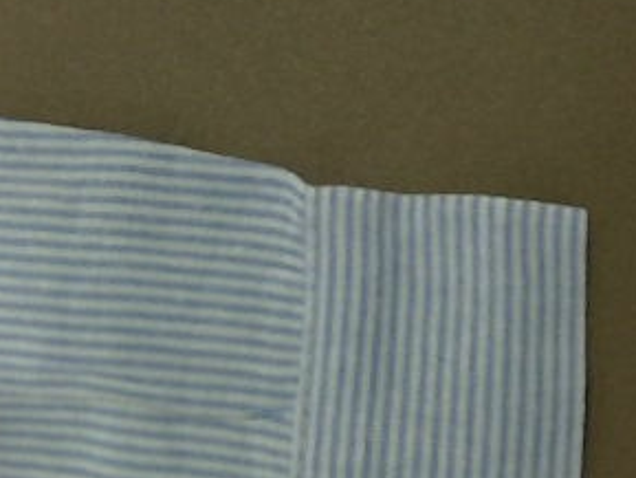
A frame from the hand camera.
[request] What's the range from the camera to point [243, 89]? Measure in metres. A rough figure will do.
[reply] Point [243, 89] sits about 0.17 m away.
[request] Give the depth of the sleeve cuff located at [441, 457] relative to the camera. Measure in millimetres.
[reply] About 159 mm from the camera.
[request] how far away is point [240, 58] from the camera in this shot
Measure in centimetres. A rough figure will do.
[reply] Around 17 cm.
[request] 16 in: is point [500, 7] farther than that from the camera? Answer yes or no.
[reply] no
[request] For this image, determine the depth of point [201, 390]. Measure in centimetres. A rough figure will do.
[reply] I'd estimate 17 cm.
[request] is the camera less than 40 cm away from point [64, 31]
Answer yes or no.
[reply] yes
